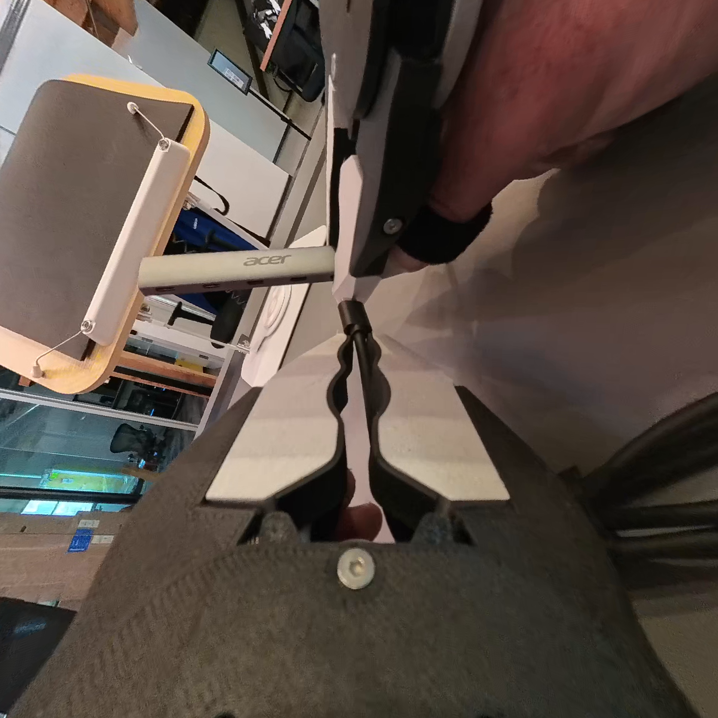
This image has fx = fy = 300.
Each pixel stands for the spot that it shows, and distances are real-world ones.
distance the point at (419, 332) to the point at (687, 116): 128 millimeters
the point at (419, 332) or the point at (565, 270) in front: the point at (565, 270)
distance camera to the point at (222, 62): 2408 millimeters
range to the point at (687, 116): 105 millimeters
